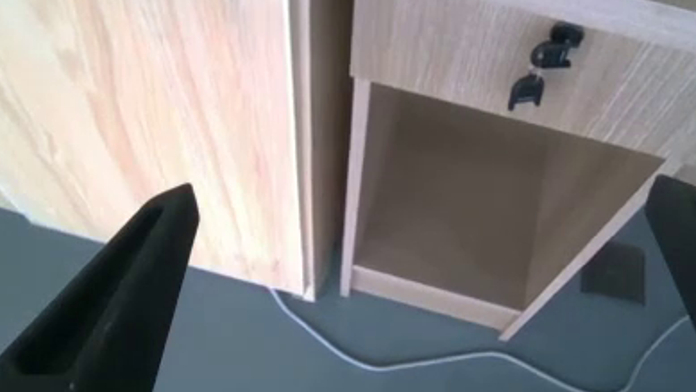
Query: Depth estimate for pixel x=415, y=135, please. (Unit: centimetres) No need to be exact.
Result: 98
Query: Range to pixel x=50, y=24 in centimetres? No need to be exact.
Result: 48
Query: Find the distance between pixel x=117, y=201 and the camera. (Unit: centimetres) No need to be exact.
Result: 78
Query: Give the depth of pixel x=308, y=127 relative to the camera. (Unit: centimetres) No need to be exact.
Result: 51
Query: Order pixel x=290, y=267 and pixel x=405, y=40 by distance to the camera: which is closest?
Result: pixel x=405, y=40
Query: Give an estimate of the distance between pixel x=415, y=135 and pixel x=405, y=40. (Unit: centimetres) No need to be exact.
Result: 56
